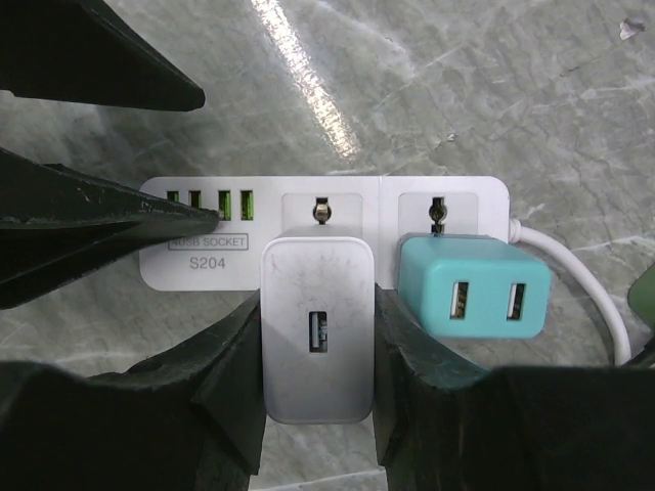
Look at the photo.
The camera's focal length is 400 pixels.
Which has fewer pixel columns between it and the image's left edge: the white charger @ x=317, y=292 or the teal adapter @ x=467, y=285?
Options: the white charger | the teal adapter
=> the white charger
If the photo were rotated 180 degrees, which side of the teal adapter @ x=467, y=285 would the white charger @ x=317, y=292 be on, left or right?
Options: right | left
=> right
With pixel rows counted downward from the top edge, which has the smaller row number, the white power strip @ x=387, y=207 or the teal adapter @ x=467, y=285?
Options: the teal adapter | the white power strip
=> the white power strip
